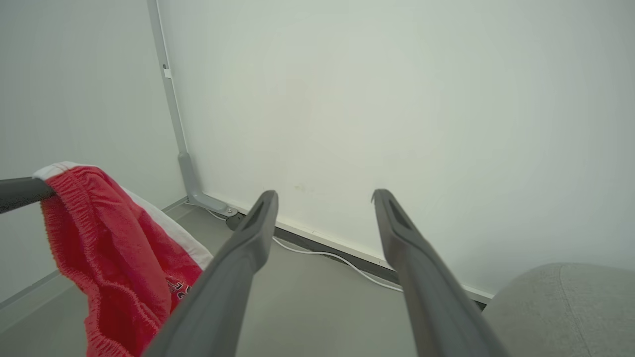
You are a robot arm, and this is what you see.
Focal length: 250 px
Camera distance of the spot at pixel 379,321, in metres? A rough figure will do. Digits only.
0.53
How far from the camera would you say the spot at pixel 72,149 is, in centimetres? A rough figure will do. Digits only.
55
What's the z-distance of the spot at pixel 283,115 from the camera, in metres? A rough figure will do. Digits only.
0.59
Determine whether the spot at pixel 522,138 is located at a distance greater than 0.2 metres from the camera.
yes
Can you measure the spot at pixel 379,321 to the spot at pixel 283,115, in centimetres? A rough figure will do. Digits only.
52
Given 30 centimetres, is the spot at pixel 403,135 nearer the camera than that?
no
